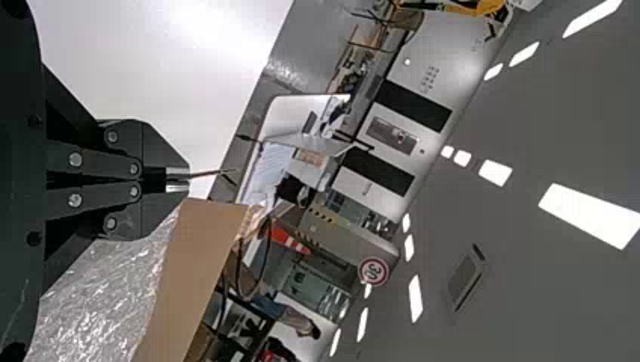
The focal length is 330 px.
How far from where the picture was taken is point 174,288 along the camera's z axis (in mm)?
396

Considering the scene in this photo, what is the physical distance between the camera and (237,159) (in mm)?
2746

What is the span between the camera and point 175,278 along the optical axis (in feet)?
1.288
